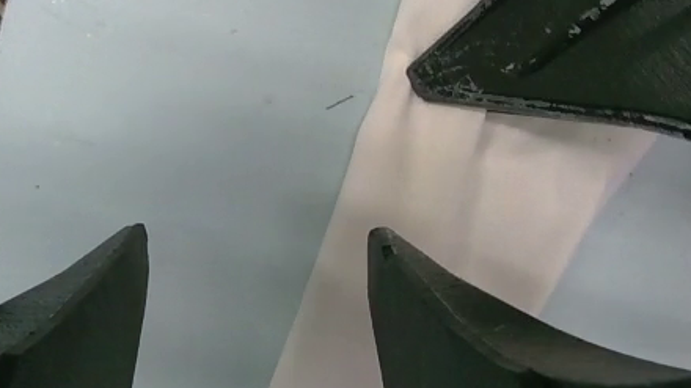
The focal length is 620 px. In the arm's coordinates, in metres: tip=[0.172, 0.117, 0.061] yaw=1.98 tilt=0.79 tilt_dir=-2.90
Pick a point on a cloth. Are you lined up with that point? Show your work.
Cloth: pixel (495, 194)
Spot straight below the gripper: (231, 204)
Error right in the image ≈ 0.092 m
Error up in the image ≈ 0.001 m
Image right, in the arm's axes = (cos(yaw), sin(yaw)) = (cos(1.98), sin(1.98)) = (-0.398, 0.917)
Image up, in the arm's axes = (-sin(yaw), cos(yaw)) = (-0.917, -0.398)
Move = error right · image right + error up · image up = 0.092 · (-0.398, 0.917) + 0.001 · (-0.917, -0.398) = (-0.038, 0.084) m
Target = tip + move = (0.172, 0.117) + (-0.038, 0.084) = (0.134, 0.201) m
Length of the move = √((-0.038)² + 0.084²) = 0.092 m
Lined up (within 0.02 m)? 0.092 ≥ 0.02, so no
